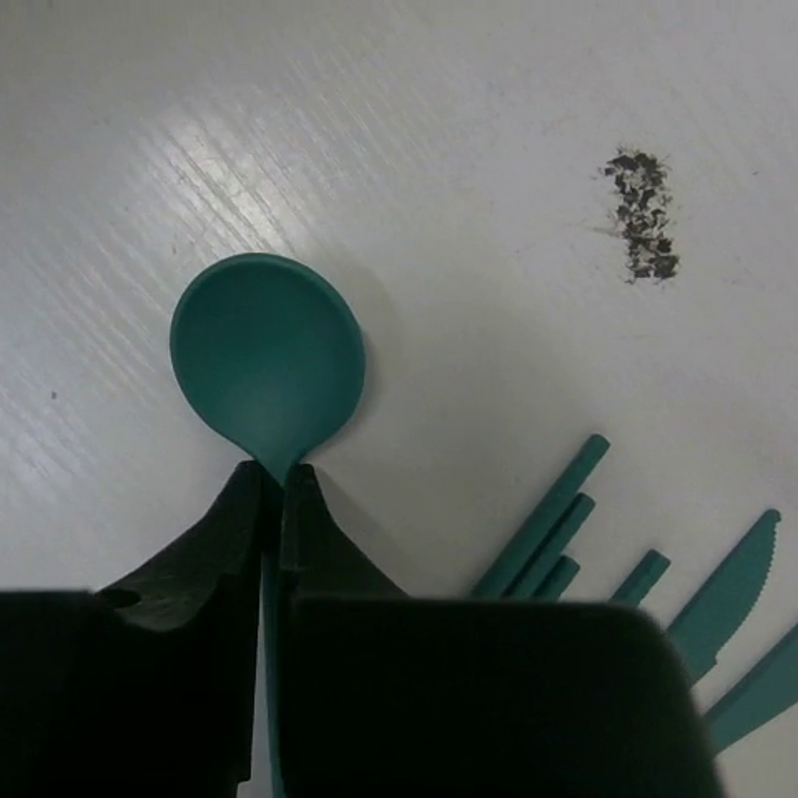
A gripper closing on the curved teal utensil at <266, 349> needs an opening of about 4.4 centimeters.
